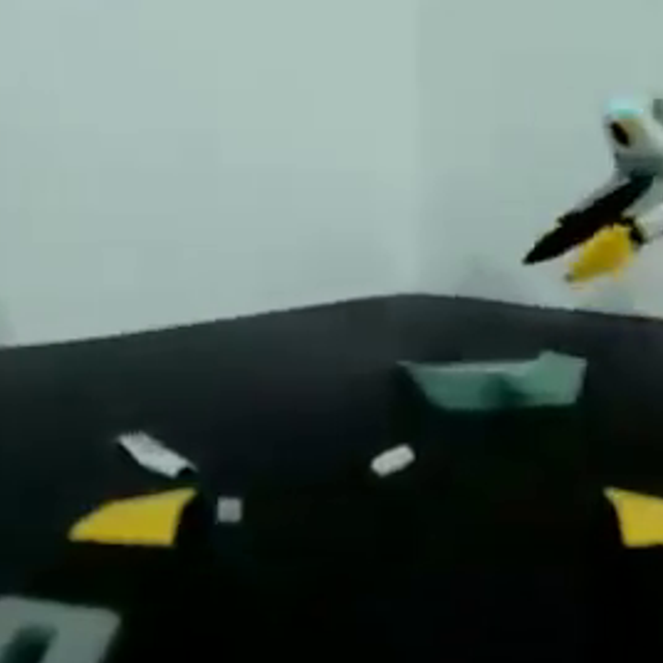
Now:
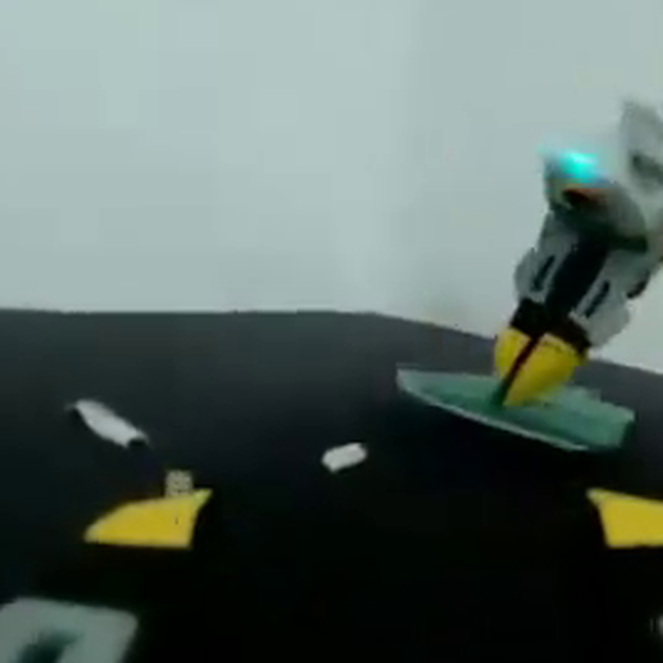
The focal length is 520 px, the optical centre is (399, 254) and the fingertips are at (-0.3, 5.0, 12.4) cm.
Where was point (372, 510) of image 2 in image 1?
[387, 510]
